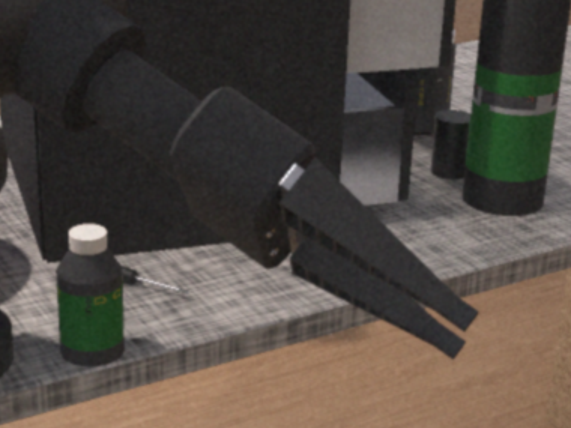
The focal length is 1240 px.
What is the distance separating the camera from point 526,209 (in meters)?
1.326

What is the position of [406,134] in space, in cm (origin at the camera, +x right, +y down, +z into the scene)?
(12.4, -8.1, 128.2)

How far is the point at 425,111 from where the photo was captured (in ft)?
4.985

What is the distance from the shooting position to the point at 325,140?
123.0 centimetres

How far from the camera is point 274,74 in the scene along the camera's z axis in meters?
1.183

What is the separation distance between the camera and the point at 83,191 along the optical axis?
1.171m

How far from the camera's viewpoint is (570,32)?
1.973 meters

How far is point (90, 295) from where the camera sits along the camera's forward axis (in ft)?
3.260

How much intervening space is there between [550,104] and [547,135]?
0.035m

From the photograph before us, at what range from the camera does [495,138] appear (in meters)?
1.296

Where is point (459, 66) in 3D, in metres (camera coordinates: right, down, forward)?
(0.248, -0.210, 1.794)

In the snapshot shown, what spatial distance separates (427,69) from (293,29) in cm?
36.4
